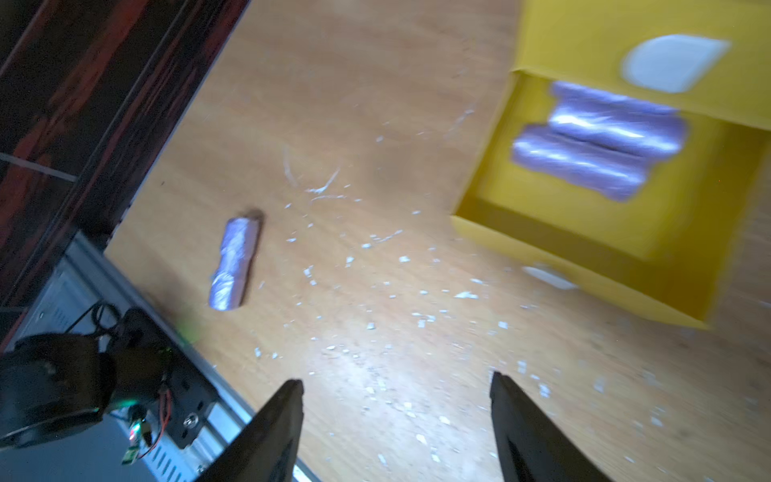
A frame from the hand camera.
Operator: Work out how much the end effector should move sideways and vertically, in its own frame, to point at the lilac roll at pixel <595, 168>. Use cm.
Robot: Right 17.9 cm, up 3.4 cm.
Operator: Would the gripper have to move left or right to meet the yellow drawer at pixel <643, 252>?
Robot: Right.
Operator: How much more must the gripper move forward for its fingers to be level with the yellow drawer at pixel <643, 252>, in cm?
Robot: 15.5 cm.
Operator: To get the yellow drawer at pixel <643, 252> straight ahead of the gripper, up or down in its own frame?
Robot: Down.
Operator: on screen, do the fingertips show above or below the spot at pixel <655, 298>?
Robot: Below.
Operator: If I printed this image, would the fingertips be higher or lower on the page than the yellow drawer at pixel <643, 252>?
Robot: Lower.
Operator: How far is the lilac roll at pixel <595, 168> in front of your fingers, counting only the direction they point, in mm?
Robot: 178 mm.
